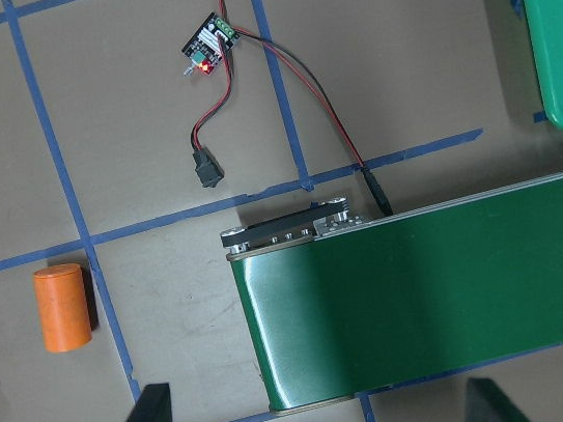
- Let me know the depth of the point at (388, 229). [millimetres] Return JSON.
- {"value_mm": 428}
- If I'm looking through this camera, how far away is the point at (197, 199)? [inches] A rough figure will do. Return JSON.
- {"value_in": 20}
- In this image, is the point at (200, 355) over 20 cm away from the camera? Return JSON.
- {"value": true}
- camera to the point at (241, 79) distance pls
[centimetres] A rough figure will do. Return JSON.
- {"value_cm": 48}
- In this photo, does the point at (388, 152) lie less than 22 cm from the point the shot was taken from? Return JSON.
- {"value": false}
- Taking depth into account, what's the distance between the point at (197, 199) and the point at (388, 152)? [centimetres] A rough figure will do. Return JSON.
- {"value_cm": 20}
